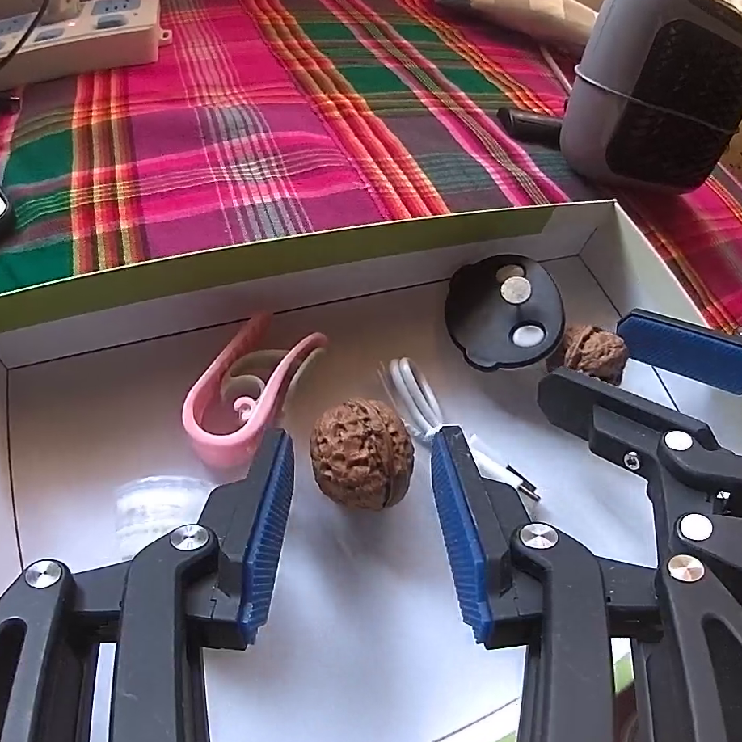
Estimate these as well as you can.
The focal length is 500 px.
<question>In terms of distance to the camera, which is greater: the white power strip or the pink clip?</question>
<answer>white power strip</answer>
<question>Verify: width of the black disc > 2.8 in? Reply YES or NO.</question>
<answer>NO</answer>
